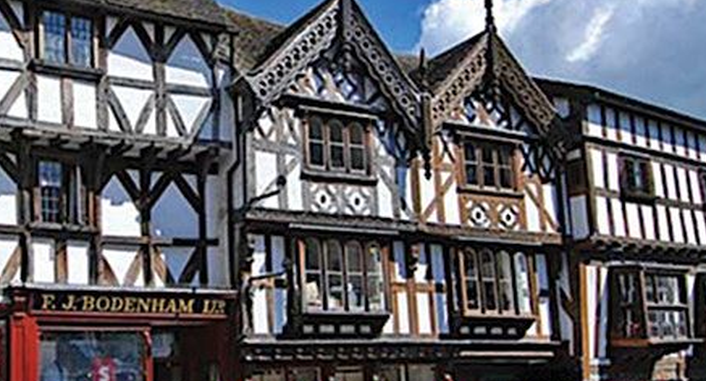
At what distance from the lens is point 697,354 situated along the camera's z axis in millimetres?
29759

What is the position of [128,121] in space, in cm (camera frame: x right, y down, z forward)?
(-422, -129, 2090)

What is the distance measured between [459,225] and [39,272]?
9.77m

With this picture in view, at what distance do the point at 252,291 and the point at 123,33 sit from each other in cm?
558

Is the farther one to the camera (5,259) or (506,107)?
(506,107)

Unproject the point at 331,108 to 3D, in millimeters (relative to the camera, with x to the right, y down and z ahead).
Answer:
(-445, -1711, 23530)

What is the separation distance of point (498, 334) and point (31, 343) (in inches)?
429

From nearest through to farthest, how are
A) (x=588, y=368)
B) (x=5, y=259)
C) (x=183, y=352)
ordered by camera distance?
(x=5, y=259) → (x=183, y=352) → (x=588, y=368)

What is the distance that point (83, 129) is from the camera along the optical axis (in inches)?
791

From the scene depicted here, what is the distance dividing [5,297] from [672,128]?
759 inches

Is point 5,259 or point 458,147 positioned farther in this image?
point 458,147

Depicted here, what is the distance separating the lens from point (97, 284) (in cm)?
2028

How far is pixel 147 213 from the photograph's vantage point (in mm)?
21320

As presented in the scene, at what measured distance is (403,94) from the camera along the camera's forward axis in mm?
24564

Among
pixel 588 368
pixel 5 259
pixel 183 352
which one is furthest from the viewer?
pixel 588 368

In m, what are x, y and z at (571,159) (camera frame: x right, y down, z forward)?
(5.36, -0.79, 28.09)

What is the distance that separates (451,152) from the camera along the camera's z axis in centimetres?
2572

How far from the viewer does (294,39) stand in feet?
75.0

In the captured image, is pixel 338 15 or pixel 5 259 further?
pixel 338 15

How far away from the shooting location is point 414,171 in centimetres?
2477

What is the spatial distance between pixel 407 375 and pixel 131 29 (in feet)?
30.8

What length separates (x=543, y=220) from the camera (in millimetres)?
27302

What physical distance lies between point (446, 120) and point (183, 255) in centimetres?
724
